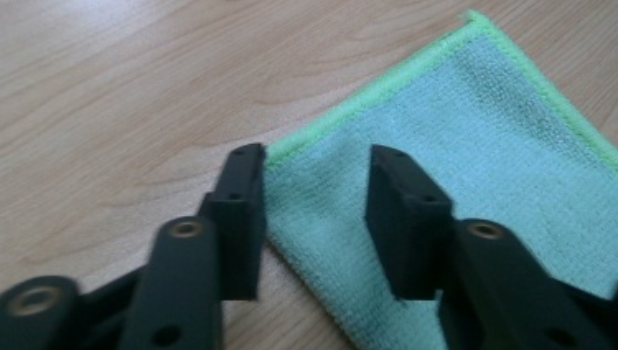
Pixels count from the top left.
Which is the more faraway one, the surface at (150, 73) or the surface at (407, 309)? the surface at (150, 73)
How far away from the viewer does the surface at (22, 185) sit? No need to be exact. 11 centimetres
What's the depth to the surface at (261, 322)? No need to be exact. 11 centimetres
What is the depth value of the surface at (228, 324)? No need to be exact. 11 centimetres
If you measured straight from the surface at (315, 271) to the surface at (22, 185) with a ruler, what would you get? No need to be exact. 10 centimetres
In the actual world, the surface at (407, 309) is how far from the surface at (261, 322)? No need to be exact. 4 centimetres
